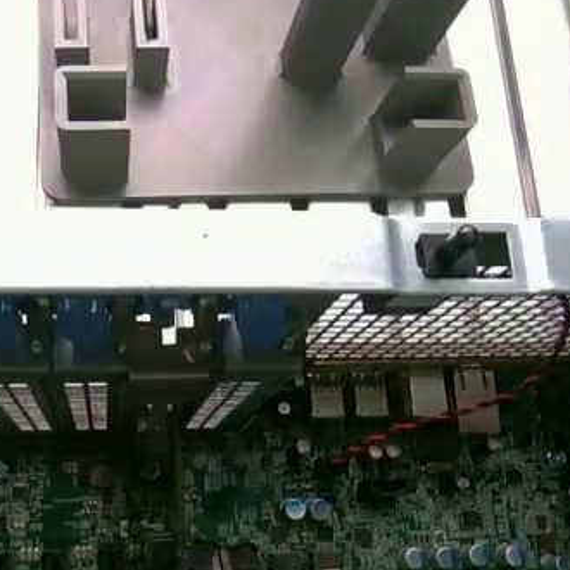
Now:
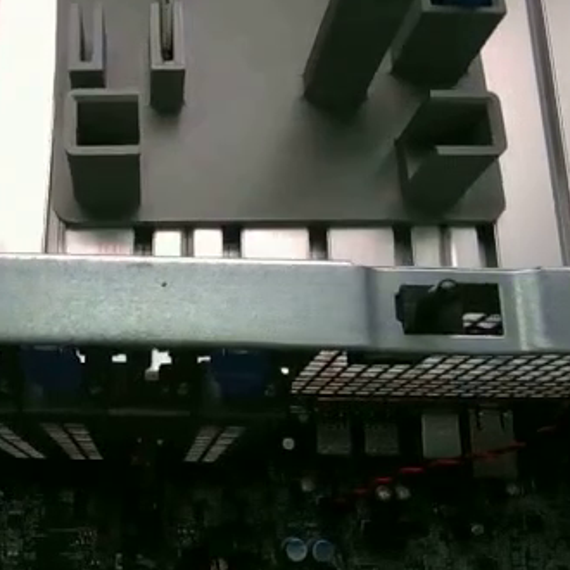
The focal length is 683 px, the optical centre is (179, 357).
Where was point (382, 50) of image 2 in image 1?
[357, 30]
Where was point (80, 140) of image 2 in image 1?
[70, 116]
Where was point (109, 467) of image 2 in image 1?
[113, 437]
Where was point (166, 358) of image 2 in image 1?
[188, 317]
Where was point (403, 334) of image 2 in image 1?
[423, 278]
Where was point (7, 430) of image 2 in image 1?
[28, 395]
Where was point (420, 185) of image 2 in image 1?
[395, 159]
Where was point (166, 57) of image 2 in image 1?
[150, 36]
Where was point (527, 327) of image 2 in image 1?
[533, 271]
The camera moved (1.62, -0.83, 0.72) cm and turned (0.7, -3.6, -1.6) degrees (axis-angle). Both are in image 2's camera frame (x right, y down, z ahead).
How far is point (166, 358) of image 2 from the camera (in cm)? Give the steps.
Match in image 1: (188, 317)
Lens distortion: small
Corrected for the turn = (188, 317) rotated by (-0.7, 3.6, 1.6) degrees = (232, 326)
Parallax in x = 232 − 166 = 66 px
Pixels from centre = 232 − 179 = 53 px
Depth = (focal length × move right − pixels from centre × move ahead) ÷ parallax = (683 × 1.62 − 53 × 0.72) ÷ 66 = (1106.46 − 38.16) ÷ 66 = 1068.3 ÷ 66 = 16.2 cm
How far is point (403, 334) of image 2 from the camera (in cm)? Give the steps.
Match in image 1: (423, 278)
Lens distortion: small
Corrected for the turn = (423, 278) rotated by (-0.7, 3.6, 1.6) degrees = (474, 292)
Parallax in x = 474 − 403 = 71 px
Pixels from centre = 474 − 179 = 295 px
Depth = (focal length × move right − pixels from centre × move ahead) ÷ parallax = (683 × 1.62 − 295 × 0.72) ÷ 71 = (1106.46 − 212.4) ÷ 71 = 894.06 ÷ 71 = 12.6 cm
